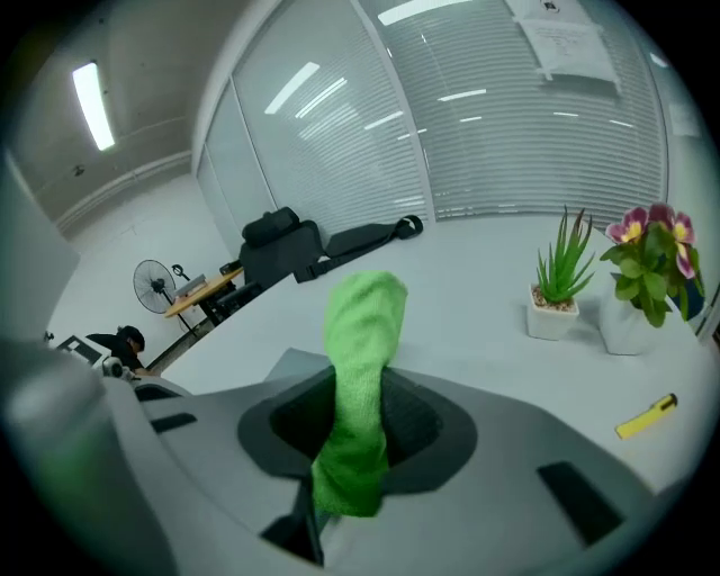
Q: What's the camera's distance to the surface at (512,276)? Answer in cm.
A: ~22.7 cm
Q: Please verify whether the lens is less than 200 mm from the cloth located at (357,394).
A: yes
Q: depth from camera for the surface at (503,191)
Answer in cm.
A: ~45.3 cm
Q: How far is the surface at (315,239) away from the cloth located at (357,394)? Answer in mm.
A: ~1019 mm
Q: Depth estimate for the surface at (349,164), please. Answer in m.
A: ~0.705 m
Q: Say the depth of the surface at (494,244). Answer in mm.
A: ~335 mm
